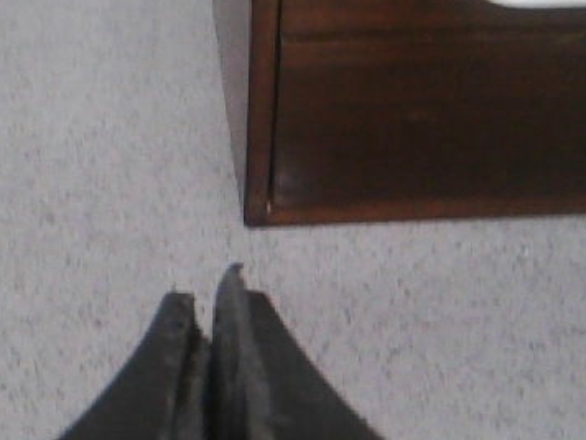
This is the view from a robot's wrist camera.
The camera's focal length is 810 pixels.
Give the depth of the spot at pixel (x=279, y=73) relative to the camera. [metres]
~0.369 m.

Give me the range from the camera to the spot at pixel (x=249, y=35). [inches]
~14.1 in.

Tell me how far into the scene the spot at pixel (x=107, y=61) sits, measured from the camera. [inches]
~22.1 in.

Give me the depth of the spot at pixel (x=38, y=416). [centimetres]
~33.9 cm.

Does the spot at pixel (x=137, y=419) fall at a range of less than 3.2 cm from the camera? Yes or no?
No.

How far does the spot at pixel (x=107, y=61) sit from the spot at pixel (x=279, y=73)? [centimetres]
~23.3 cm.

